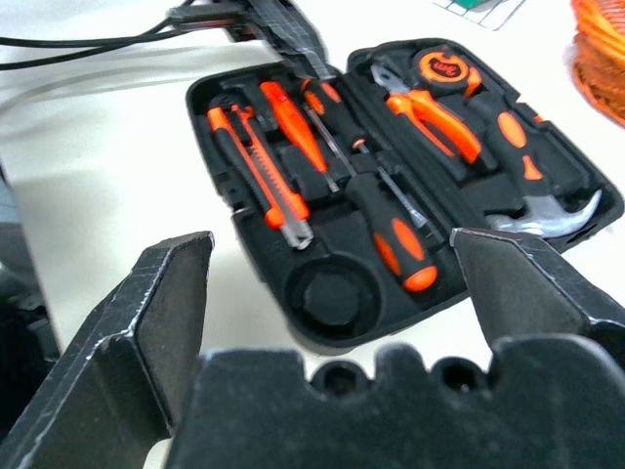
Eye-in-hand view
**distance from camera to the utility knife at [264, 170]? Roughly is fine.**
270 millimeters or so.

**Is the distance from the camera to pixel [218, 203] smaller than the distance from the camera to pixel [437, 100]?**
yes

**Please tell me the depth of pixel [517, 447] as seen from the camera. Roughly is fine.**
Close to 38 millimeters.

